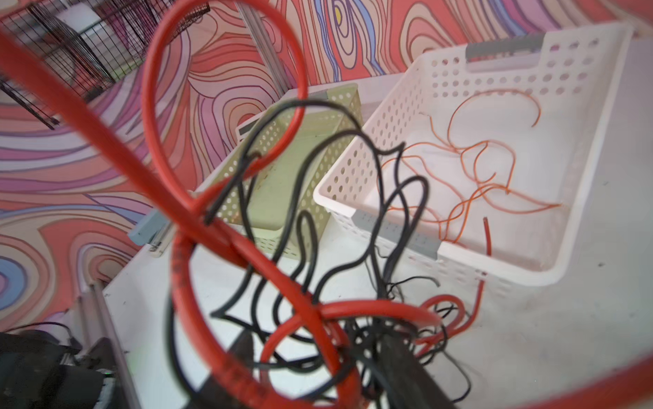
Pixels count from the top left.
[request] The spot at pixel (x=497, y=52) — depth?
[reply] Roughly 0.318 meters
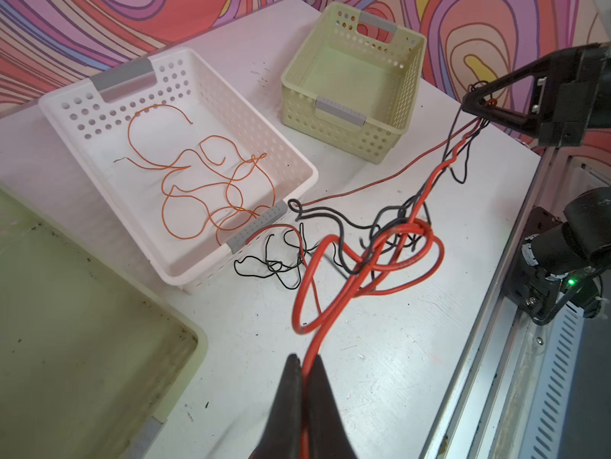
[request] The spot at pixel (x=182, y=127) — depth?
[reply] Roughly 0.415 meters
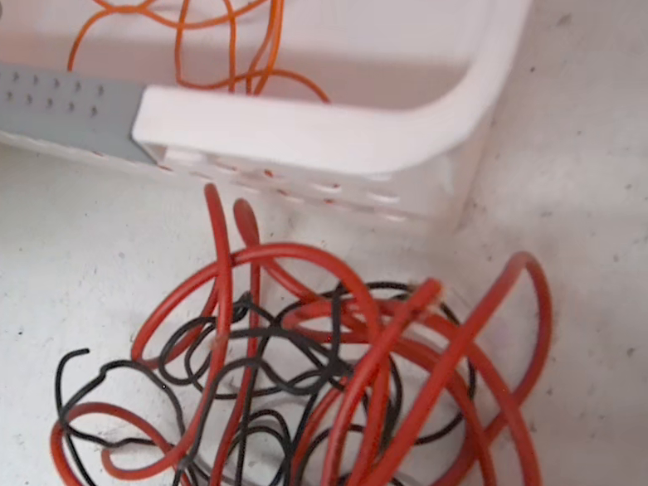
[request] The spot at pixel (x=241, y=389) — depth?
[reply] Roughly 0.173 meters
